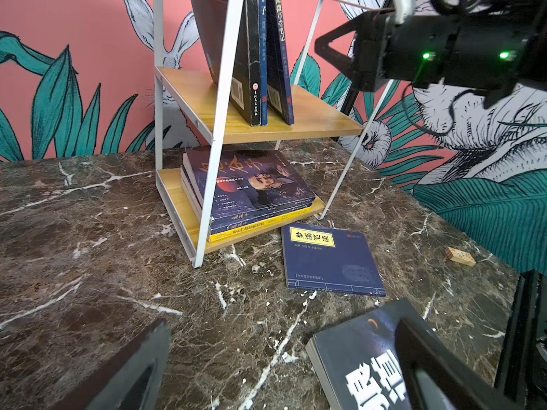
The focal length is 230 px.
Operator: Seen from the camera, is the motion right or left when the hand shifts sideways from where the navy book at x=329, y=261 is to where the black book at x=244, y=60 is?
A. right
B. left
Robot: B
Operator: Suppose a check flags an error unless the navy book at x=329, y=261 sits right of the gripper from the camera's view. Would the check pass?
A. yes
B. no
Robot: A
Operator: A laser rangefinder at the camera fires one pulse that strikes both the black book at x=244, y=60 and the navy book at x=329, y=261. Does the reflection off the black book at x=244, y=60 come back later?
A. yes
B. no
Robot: B
